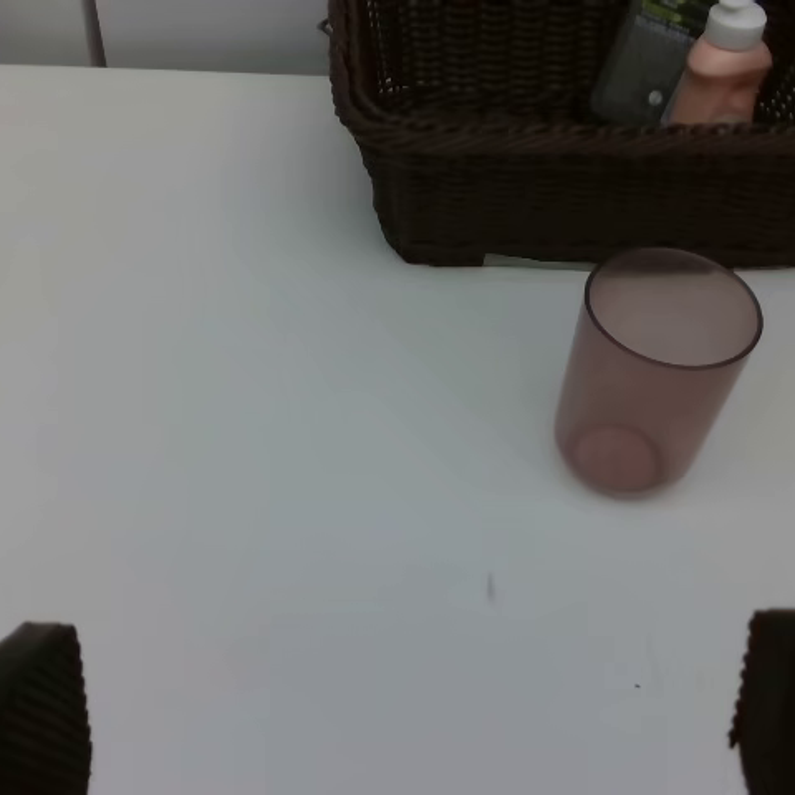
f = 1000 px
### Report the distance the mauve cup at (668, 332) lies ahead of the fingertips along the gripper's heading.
11.8 in

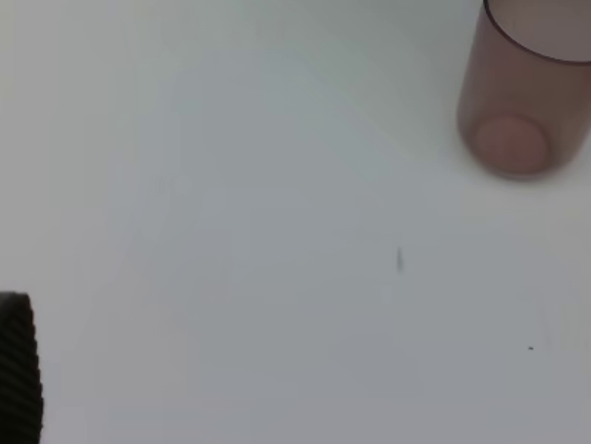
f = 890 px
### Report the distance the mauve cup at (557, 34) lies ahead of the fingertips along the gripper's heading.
11.8 in

